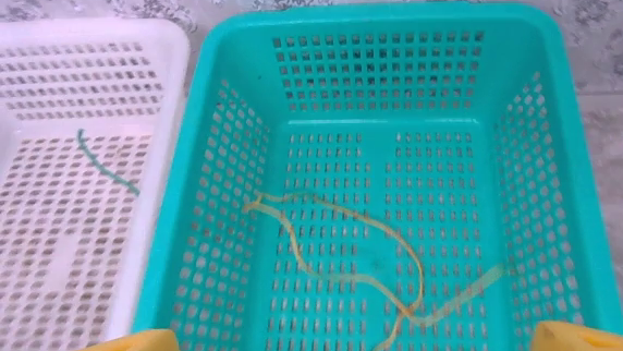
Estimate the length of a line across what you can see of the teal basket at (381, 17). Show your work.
Actual size: about 26.3 cm
Edge pixels: (157, 224), (603, 224)
Apparent size = 603 - 157 = 446 px
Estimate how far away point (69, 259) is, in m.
0.36
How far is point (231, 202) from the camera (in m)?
0.33
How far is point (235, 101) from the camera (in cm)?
33.8
